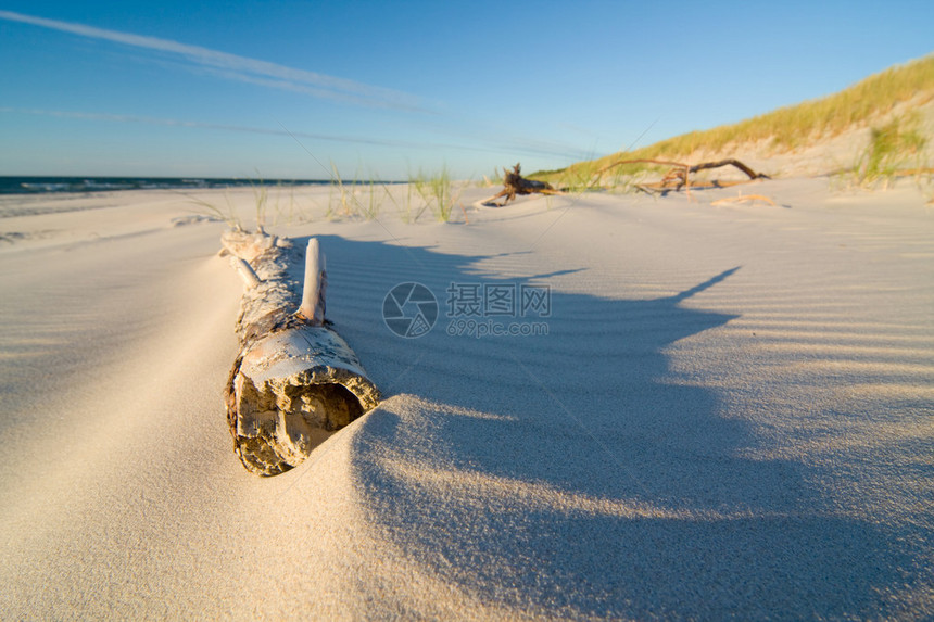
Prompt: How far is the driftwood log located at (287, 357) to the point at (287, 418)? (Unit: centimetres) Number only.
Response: 11.9

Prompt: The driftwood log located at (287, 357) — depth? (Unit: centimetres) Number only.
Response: 87.8

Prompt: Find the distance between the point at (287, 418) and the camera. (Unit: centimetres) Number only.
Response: 89.3

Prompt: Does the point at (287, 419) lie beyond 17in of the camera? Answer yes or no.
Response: Yes

